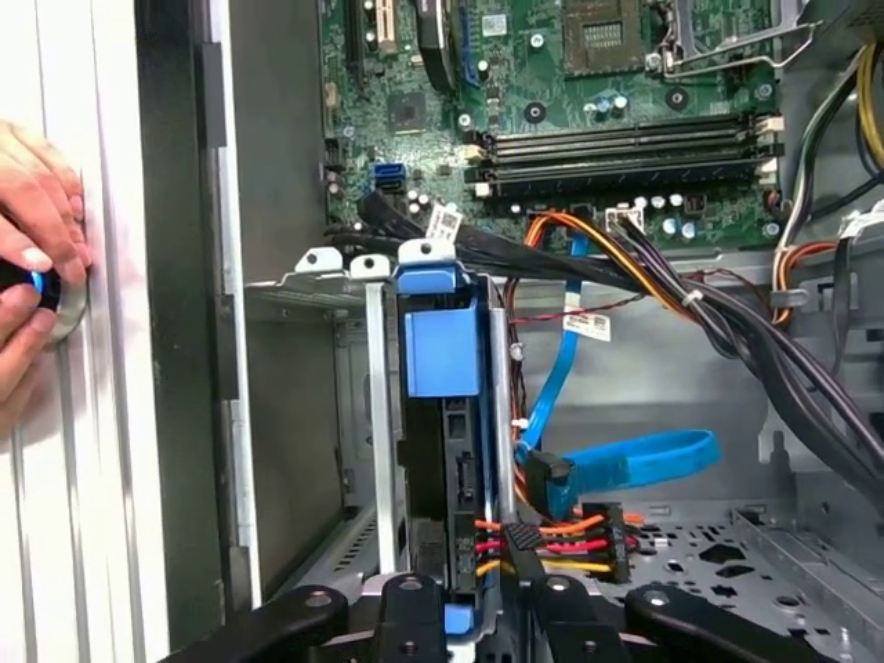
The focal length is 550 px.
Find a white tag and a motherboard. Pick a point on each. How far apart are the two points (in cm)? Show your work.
White tag: at (594, 325), depth: about 25.5 cm
Motherboard: at (502, 111), depth: about 30.2 cm
Difference across the image: about 12.5 cm
Depth difference = 30.2 - 25.5 = 4.7 cm
Total distance = sqrt(difference across the image^2 + depth difference^2) = sqrt(12.5^2 + 4.7^2) = 13.4 cm
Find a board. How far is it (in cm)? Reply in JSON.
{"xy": [391, 118], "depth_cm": 31.0}
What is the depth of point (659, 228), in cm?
29.2
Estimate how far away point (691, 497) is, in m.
0.310
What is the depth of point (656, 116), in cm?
29.1
